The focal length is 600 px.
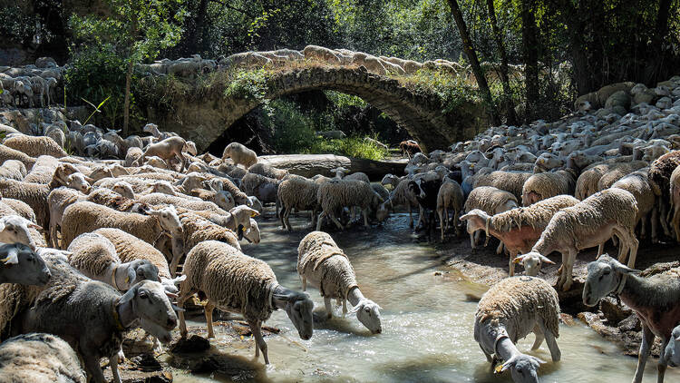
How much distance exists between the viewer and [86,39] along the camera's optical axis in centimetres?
2195

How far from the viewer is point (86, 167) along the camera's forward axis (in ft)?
36.7

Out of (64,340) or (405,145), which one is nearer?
(64,340)

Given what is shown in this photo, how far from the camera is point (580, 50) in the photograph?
19.3 meters

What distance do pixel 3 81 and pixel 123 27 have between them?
3.44m

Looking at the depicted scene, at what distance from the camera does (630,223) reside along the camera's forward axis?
7668 millimetres

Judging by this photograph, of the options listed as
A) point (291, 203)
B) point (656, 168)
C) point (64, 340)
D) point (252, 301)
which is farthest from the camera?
point (291, 203)

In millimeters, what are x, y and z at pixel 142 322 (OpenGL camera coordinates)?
(-1485, -987, -4539)

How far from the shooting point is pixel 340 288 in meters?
6.85

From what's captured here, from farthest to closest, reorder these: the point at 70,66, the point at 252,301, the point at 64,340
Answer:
the point at 70,66 > the point at 252,301 > the point at 64,340

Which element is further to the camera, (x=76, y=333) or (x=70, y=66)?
(x=70, y=66)

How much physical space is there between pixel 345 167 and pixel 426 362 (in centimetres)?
1437

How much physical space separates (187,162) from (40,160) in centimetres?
462

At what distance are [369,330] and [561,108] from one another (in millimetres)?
15558

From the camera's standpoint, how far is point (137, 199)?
8977 mm

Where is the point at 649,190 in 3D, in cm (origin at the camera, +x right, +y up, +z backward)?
(430, 2, -837)

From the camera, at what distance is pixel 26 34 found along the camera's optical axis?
26.0m

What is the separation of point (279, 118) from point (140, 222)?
20.4 m

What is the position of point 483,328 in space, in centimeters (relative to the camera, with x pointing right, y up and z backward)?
(128, -122, -538)

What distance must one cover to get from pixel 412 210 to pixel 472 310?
7.08 meters

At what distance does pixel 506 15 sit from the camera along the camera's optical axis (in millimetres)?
20203

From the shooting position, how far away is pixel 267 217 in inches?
571

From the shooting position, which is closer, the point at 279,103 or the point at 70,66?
the point at 70,66
